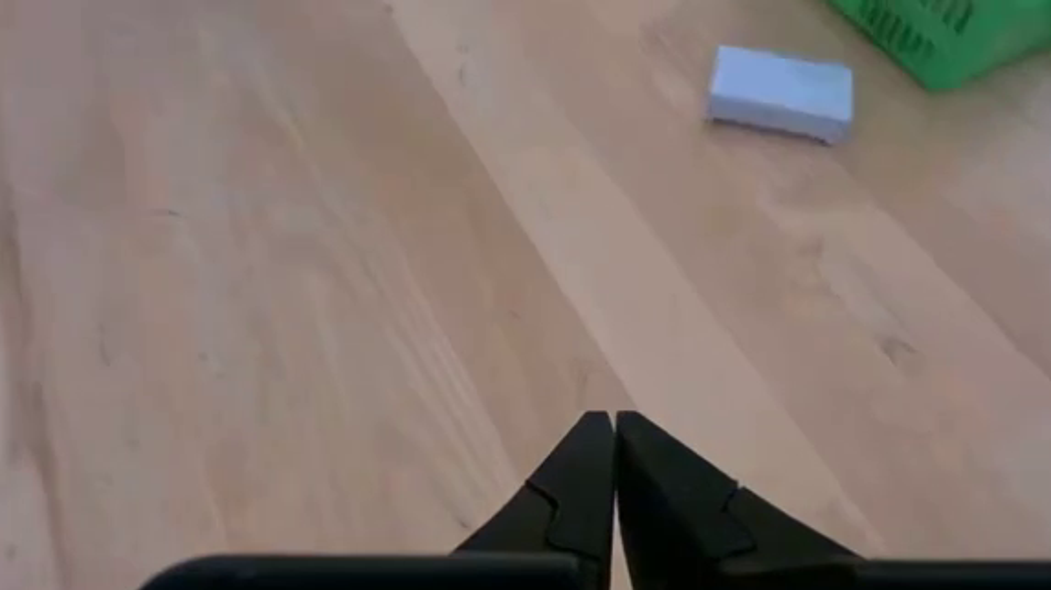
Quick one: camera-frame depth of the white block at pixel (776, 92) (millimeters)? 261 millimeters
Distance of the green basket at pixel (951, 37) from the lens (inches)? 10.2 inches
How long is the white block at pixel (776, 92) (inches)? 2.4 inches
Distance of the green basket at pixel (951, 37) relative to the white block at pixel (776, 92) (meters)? 0.079 meters
